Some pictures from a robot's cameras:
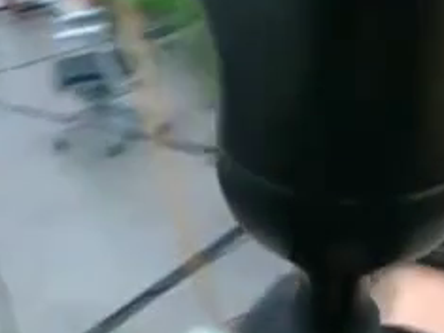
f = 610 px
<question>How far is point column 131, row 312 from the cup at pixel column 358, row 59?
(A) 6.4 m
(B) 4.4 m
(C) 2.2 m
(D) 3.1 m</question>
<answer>(C)</answer>
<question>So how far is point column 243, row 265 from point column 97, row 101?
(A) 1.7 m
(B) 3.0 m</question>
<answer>(A)</answer>
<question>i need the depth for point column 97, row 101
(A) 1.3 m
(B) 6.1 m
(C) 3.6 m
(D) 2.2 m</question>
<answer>(C)</answer>
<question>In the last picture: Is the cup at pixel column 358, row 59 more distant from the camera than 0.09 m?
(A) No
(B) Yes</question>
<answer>(A)</answer>
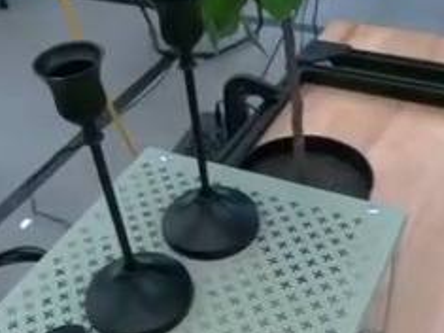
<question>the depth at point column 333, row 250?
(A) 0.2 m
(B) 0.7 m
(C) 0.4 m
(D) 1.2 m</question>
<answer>(C)</answer>
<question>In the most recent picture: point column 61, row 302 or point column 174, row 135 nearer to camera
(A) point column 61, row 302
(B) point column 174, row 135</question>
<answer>(A)</answer>
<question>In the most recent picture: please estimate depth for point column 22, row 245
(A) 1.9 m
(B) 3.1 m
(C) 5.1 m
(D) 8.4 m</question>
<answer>(A)</answer>
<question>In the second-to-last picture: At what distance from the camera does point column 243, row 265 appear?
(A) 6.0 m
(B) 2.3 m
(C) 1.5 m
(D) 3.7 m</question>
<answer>(B)</answer>
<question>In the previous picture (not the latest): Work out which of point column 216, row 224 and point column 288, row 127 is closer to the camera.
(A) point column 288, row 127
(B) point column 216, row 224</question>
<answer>(A)</answer>
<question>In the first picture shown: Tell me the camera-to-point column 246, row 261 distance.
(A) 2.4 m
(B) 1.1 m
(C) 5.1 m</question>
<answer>(A)</answer>
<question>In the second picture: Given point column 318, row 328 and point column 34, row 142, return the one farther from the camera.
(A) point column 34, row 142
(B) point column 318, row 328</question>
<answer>(A)</answer>
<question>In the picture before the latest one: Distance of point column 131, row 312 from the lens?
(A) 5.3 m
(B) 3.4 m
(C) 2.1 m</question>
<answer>(C)</answer>
